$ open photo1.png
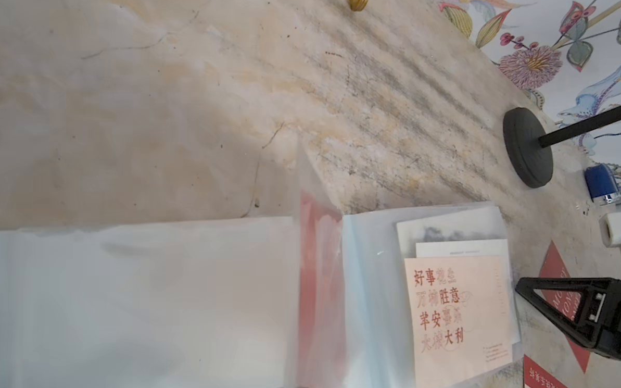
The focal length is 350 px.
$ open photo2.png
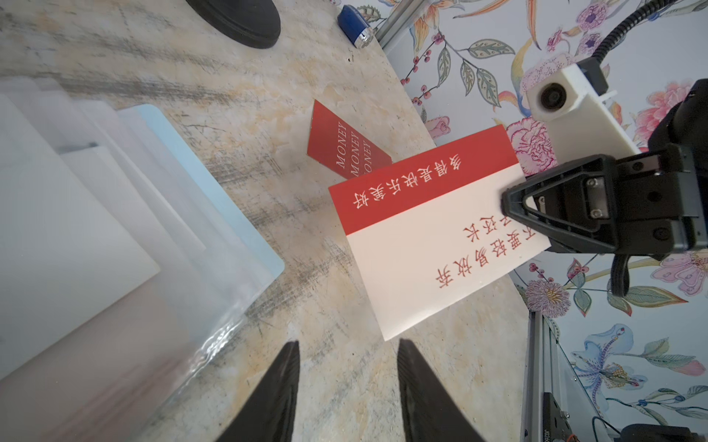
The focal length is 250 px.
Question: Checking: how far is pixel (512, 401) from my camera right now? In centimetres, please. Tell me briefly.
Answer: It's 34.1 centimetres away.

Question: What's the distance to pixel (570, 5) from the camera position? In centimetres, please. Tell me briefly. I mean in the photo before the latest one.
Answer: Pixel (570, 5) sits about 45.4 centimetres away.

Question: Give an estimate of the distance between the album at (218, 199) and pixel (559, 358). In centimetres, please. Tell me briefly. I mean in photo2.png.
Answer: They're about 72.6 centimetres apart.

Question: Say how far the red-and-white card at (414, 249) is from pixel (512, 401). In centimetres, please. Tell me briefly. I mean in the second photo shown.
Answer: My estimate is 34.5 centimetres.

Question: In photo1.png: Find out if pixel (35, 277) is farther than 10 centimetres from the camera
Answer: Yep.

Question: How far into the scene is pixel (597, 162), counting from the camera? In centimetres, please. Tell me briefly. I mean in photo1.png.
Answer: I'd say 73.1 centimetres.

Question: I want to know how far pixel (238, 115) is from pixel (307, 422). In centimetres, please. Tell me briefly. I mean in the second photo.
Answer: The distance is about 23.2 centimetres.

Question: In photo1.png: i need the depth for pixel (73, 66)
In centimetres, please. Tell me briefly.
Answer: It's 18.9 centimetres away.

